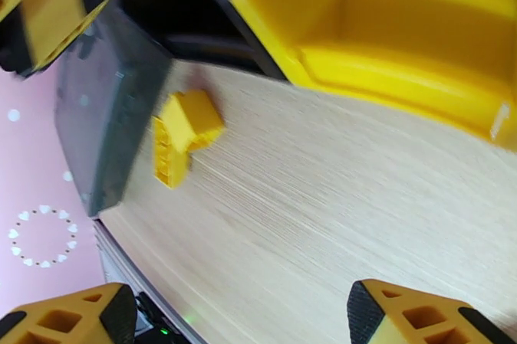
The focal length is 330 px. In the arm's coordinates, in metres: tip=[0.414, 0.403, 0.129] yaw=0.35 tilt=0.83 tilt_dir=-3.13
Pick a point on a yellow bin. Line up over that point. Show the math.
Yellow bin: at (394, 3)
Where the gripper would land: (387, 193)
Error right in the image ≈ 0.001 m
Error up in the image ≈ 0.105 m
Image right, in the arm's axes = (cos(yaw), sin(yaw)) = (cos(0.35), sin(0.35)) = (0.939, 0.343)
Image up, in the arm's axes = (-sin(yaw), cos(yaw)) = (-0.343, 0.939)
Move = error right * image right + error up * image up = 0.001 * (0.939, 0.343) + 0.105 * (-0.343, 0.939) = (-0.035, 0.099) m
Goal = tip + move = (0.414, 0.403) + (-0.035, 0.099) = (0.379, 0.502) m
Distance to move = sqrt((-0.035)^2 + 0.099^2) = 0.105 m
Lined up already (within 0.02 m)? 0.105 >= 0.02, so no
